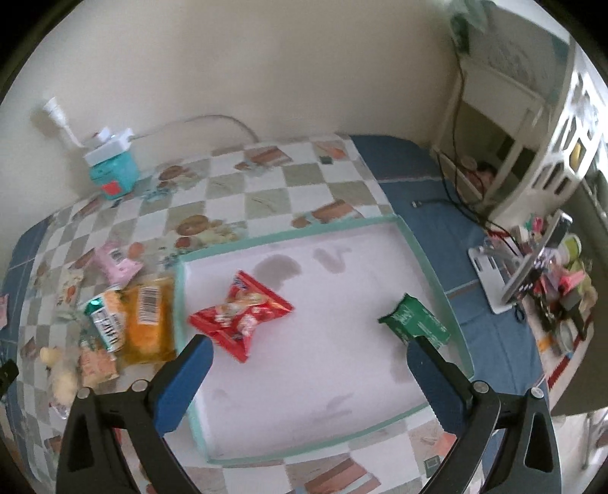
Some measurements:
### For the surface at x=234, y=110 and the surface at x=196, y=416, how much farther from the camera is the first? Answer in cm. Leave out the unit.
18.3

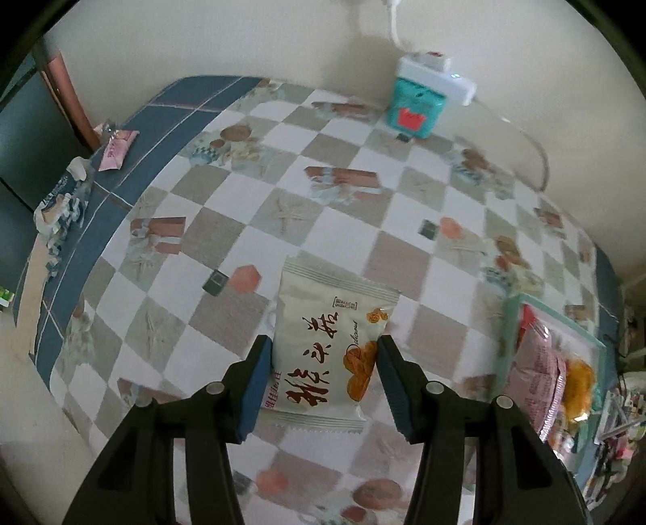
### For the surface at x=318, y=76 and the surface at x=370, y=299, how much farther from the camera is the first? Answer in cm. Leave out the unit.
23.0

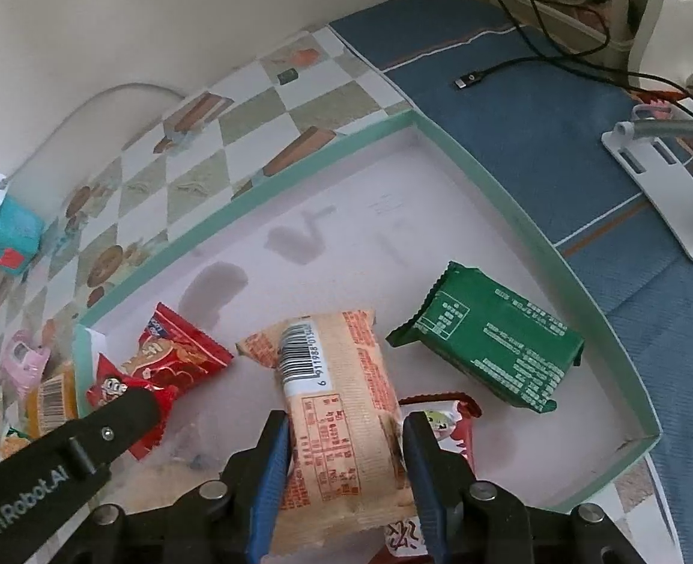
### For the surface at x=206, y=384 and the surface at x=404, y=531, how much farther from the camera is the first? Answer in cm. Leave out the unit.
8.3

